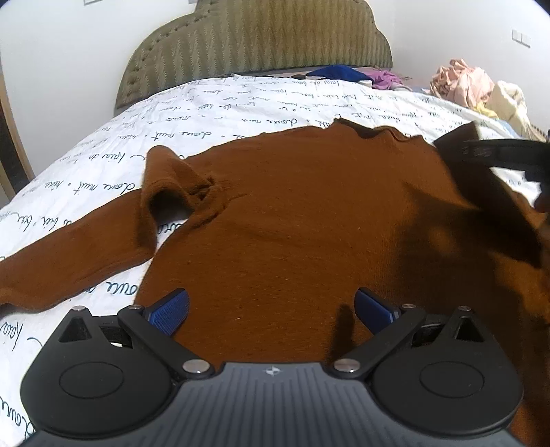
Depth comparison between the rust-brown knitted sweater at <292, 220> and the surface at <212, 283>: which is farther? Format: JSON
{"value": "rust-brown knitted sweater at <292, 220>"}

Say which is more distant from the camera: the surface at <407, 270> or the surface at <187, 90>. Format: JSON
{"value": "surface at <187, 90>"}

